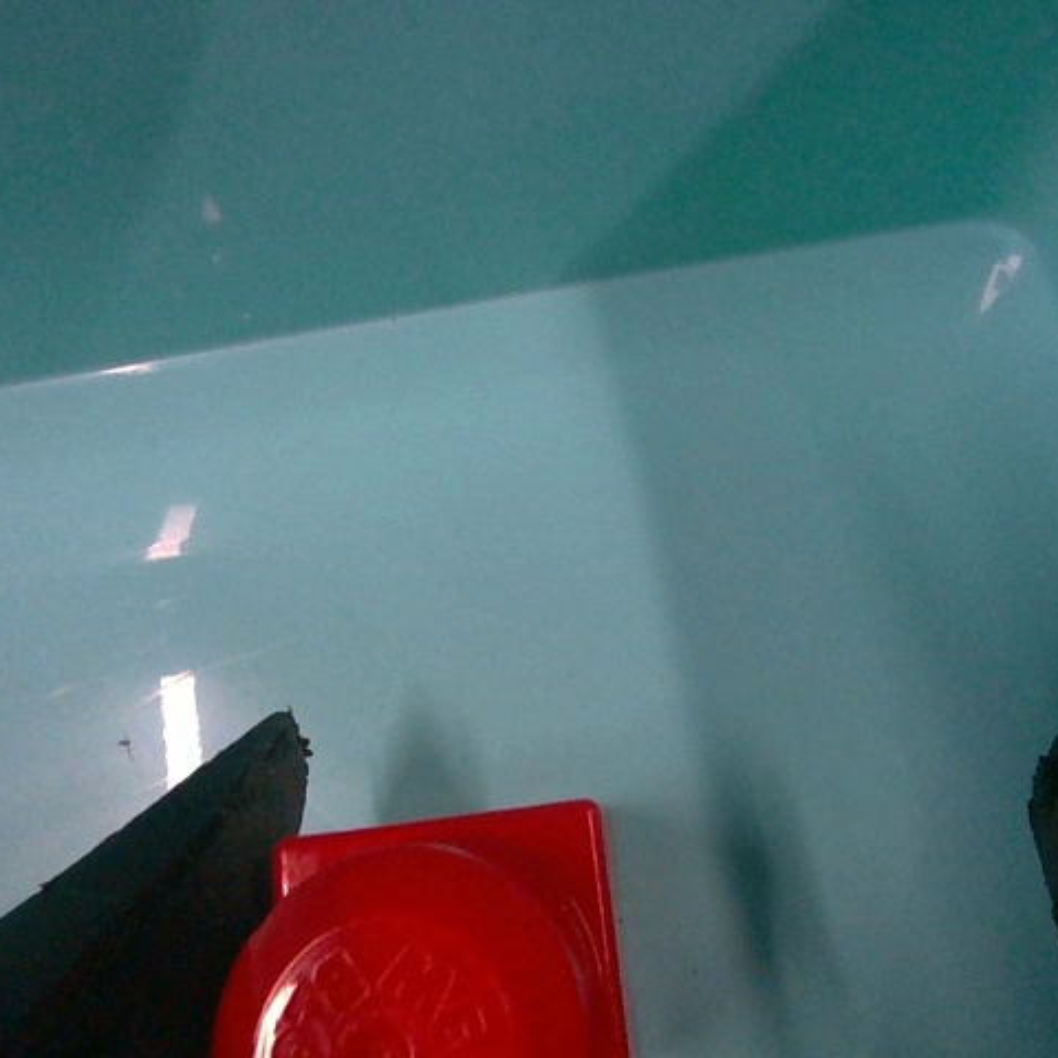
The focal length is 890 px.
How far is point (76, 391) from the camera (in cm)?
13.9
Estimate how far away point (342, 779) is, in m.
0.12
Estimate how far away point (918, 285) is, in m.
0.14
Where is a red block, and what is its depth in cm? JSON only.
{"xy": [433, 937], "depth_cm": 6.5}
